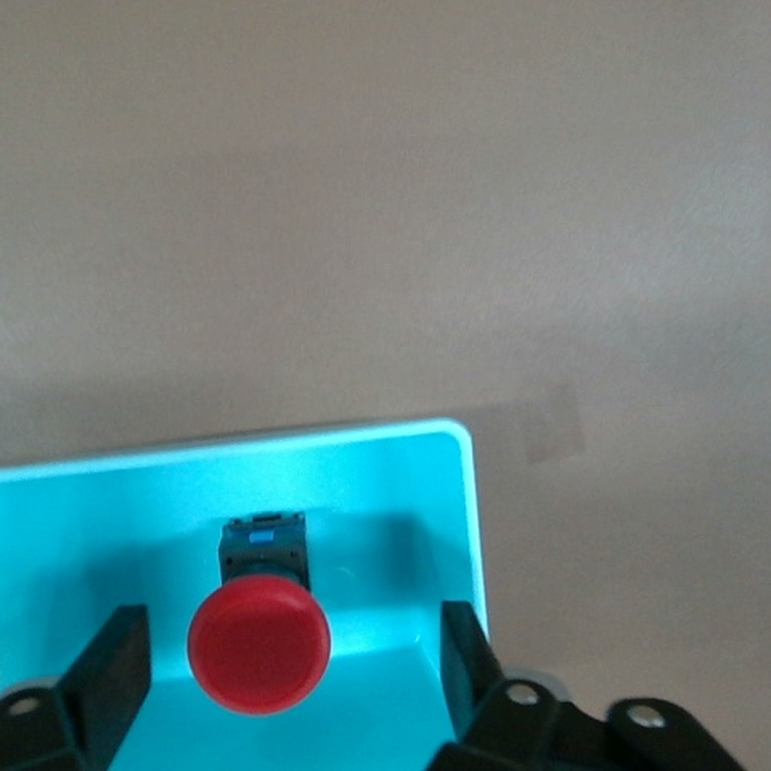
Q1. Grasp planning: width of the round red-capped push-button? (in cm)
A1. Roughly 3.6 centimetres.

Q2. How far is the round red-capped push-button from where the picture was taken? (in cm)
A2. Roughly 16.1 centimetres.

